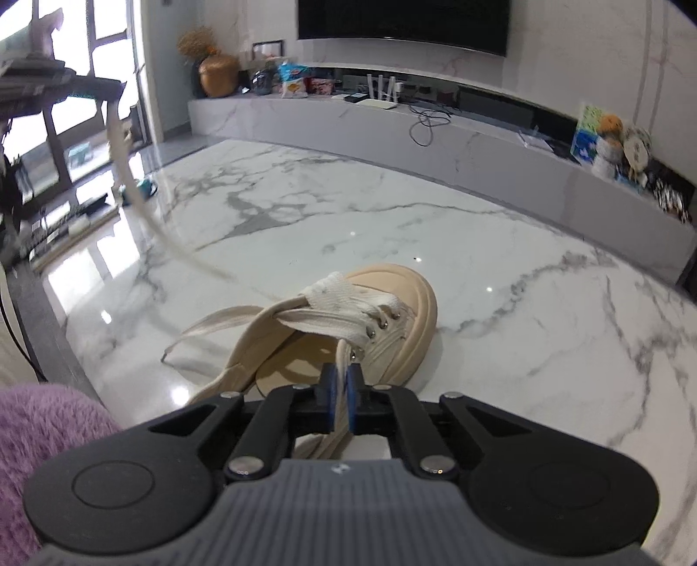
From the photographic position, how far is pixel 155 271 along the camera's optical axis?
37.2cm

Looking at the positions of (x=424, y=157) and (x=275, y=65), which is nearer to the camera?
(x=424, y=157)

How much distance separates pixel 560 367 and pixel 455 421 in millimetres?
275

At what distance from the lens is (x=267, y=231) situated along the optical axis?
0.43 meters

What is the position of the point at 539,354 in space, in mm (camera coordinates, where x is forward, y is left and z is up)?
(282, -199, -61)

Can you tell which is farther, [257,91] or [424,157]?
[257,91]

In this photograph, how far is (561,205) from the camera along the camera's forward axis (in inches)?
47.88

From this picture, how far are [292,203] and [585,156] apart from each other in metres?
1.54

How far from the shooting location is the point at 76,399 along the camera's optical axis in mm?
127

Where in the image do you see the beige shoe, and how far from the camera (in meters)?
(392,322), 0.219 meters

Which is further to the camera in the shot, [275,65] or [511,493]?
[275,65]

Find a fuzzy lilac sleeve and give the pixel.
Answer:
(39, 431)

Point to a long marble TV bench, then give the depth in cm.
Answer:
[436,134], 137.2 cm

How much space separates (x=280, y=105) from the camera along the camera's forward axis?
172.6cm

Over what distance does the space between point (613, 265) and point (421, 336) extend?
0.42m

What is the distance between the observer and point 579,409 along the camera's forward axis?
232mm

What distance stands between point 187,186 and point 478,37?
1.45 metres

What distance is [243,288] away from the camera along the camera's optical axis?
1.141ft

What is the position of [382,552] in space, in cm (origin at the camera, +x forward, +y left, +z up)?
(3.4, -0.5, -3.5)

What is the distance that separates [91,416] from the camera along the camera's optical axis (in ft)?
0.42
